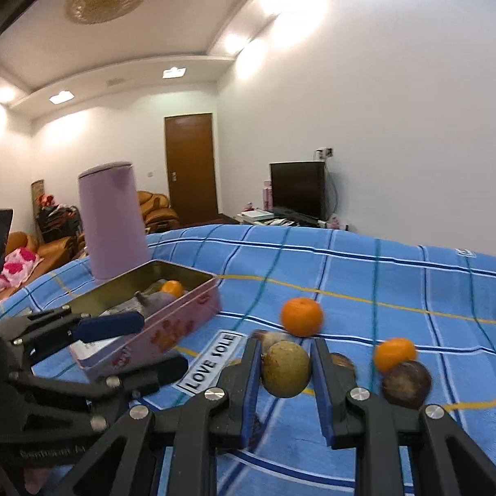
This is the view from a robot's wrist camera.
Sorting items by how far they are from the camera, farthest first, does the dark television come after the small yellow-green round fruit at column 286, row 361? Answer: no
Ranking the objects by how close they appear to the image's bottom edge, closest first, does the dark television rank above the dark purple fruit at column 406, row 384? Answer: no
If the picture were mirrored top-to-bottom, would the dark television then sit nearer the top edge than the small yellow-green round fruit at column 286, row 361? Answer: no
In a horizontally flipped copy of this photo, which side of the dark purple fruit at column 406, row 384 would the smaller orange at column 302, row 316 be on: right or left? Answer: right
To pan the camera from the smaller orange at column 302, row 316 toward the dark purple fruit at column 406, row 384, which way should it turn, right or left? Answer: right
